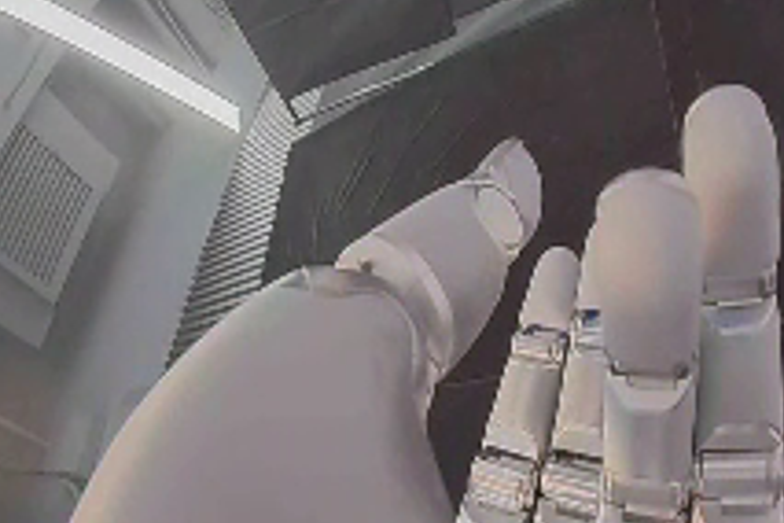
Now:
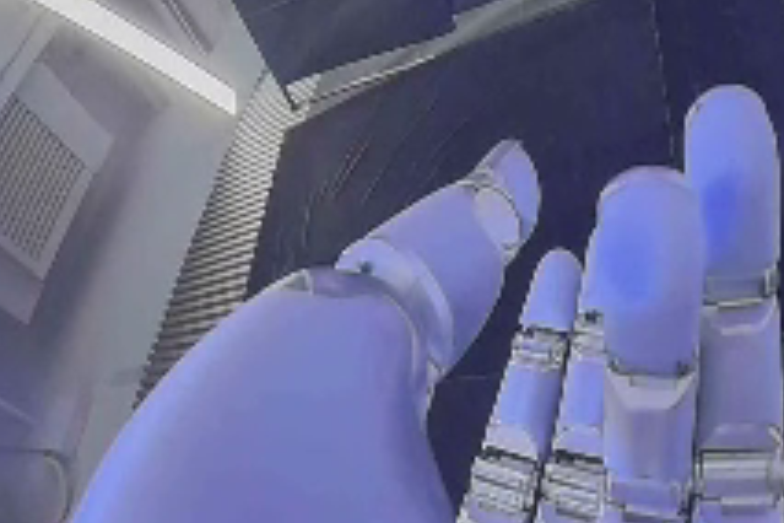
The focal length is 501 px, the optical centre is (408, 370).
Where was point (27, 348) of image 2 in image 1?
[40, 372]
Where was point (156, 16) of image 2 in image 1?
[158, 37]
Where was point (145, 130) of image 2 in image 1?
[151, 152]
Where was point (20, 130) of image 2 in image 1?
[27, 157]
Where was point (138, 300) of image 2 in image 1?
[149, 320]
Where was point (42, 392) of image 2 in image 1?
[56, 415]
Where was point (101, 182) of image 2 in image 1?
[109, 205]
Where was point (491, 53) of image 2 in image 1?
[493, 56]
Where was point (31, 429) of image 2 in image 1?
[46, 452]
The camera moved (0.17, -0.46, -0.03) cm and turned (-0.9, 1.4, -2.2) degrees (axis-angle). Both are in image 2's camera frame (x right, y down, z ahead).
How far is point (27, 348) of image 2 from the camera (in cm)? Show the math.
Same point in image 1: (40, 372)
Lens distortion: too large to triangulate
Depth ≈ 132.7 cm
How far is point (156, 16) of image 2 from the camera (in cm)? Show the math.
Same point in image 1: (158, 37)
Lens distortion: too large to triangulate
Depth ≈ 177.4 cm
